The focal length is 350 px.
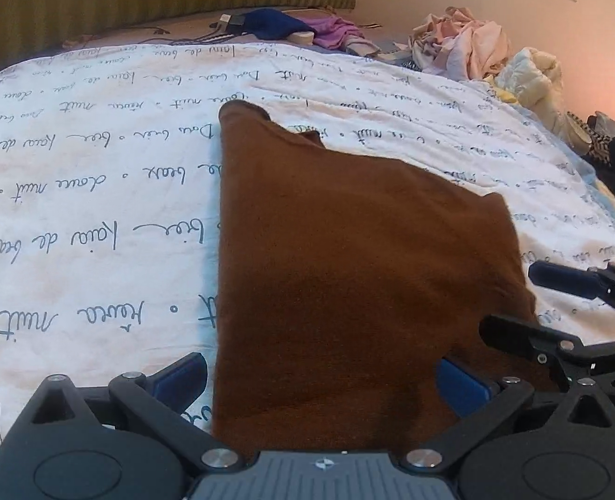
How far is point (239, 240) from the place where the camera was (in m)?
0.20

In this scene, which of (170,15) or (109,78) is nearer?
(109,78)

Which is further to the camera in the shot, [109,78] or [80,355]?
[109,78]

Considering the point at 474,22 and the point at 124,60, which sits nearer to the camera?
the point at 124,60

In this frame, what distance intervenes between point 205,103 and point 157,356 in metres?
0.30

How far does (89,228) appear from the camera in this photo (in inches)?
8.31

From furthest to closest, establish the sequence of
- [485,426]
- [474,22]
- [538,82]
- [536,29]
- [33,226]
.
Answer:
[536,29]
[474,22]
[538,82]
[33,226]
[485,426]

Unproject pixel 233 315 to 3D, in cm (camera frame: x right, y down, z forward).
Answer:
(-3.7, 3.2, 16.8)

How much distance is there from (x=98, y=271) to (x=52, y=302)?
0.120ft

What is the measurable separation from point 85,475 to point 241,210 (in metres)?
0.18

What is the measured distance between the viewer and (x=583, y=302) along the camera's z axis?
0.834ft

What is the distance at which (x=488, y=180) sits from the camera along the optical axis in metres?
0.37

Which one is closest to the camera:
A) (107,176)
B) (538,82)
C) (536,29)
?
(107,176)

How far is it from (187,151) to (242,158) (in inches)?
2.79

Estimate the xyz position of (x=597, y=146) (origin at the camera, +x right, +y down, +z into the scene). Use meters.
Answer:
(0.813, -0.315, 0.698)

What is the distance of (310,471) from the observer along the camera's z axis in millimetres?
55

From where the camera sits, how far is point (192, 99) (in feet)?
1.18

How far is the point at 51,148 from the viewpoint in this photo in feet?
0.84

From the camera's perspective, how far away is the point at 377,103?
0.44 m

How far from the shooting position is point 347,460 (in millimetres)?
58

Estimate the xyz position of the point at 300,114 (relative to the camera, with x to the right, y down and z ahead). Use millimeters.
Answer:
(-9, -153, 375)

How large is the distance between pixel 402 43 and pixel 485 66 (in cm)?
64.5

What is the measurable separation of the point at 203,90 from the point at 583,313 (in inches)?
18.72
